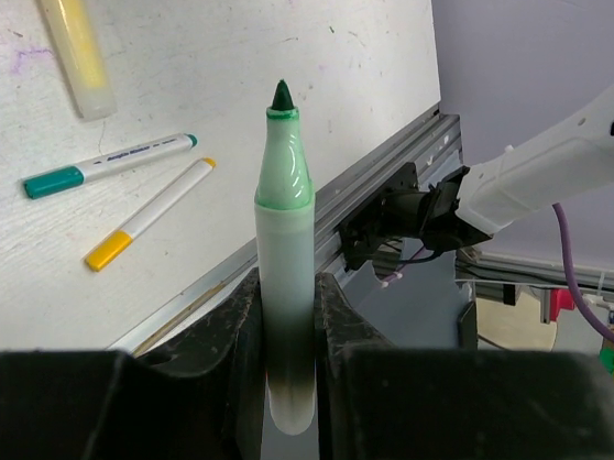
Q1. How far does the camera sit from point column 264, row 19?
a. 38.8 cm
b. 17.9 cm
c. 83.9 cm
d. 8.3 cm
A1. a

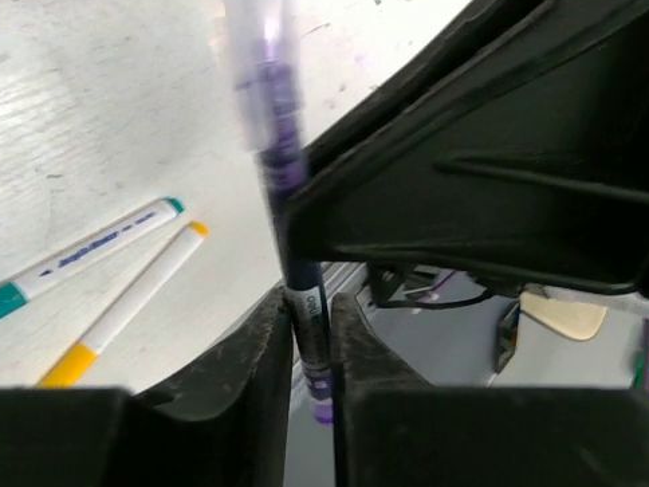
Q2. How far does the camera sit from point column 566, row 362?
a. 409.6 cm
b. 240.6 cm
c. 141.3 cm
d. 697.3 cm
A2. b

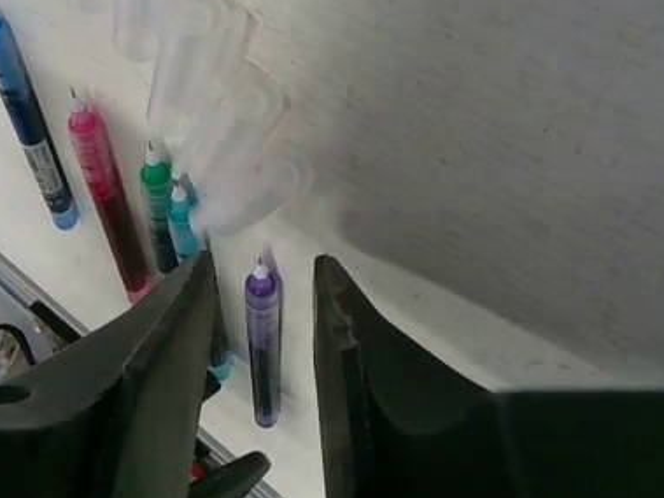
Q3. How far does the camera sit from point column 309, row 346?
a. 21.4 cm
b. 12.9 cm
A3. a

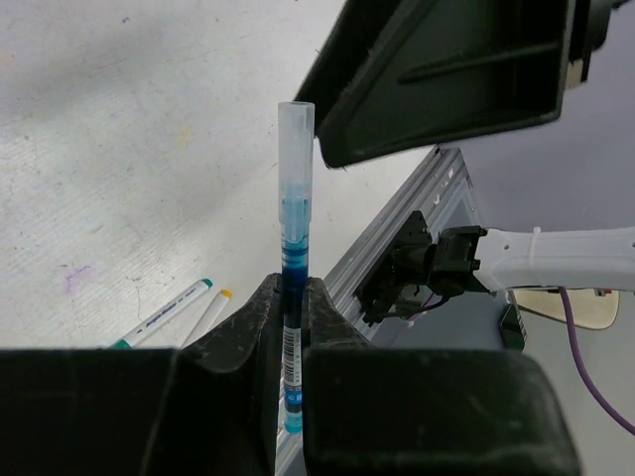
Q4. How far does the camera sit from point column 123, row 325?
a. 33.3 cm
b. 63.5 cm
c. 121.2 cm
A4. a

